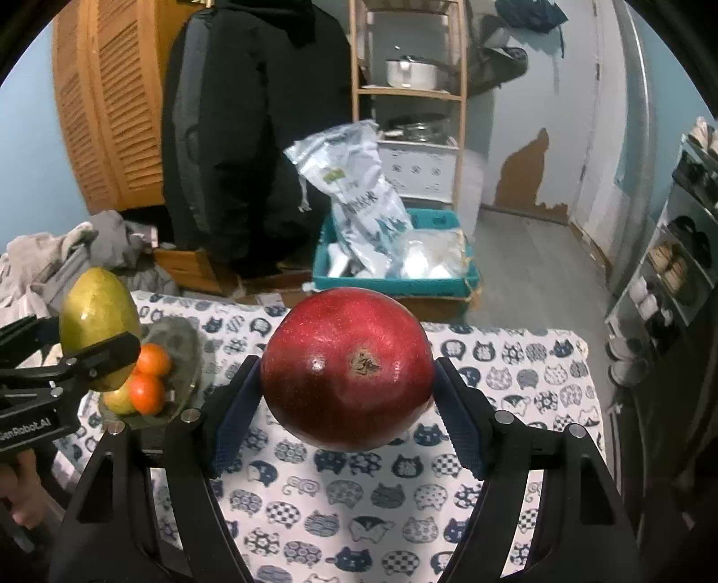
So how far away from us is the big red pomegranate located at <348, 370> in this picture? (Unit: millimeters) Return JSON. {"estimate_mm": 88}
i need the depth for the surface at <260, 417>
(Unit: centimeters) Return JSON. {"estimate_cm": 33.8}
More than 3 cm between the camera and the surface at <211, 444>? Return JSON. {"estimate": true}
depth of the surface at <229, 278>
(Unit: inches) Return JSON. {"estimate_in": 40.2}
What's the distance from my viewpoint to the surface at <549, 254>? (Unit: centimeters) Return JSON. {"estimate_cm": 117.5}
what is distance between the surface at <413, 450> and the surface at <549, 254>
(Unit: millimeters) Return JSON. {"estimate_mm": 1372}
